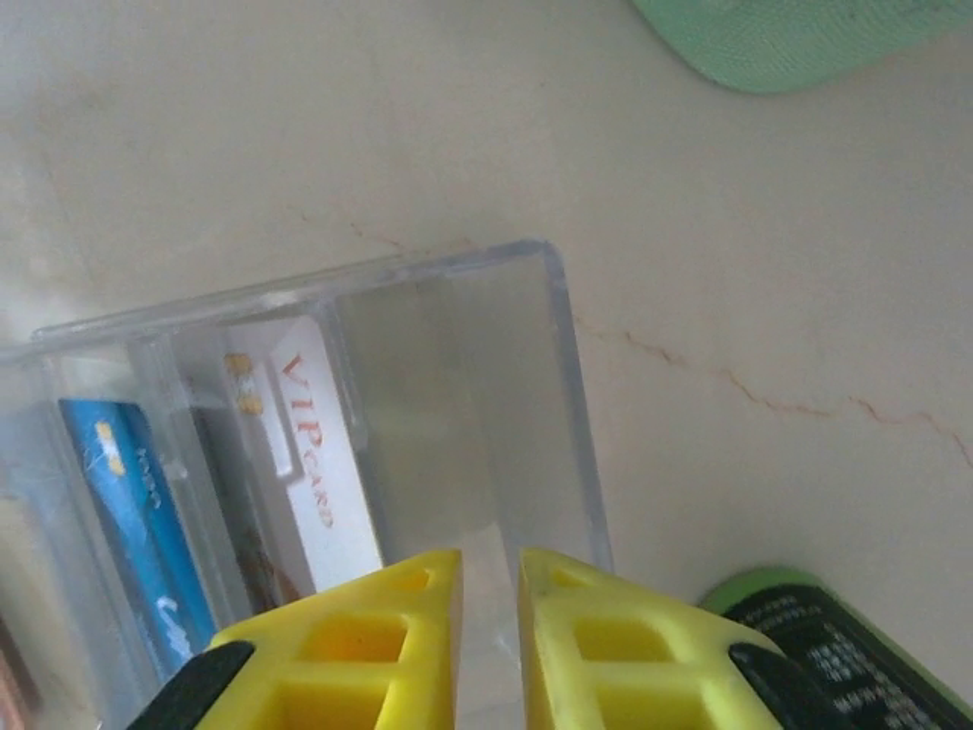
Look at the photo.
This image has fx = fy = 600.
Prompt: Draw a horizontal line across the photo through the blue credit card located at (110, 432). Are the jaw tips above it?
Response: No.

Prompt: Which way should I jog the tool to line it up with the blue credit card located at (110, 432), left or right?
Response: Left.

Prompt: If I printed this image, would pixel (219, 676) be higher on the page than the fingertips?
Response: No.

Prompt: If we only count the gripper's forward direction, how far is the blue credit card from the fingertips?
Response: 3.8 cm.

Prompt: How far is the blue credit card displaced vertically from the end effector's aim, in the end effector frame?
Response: 0.2 cm up.

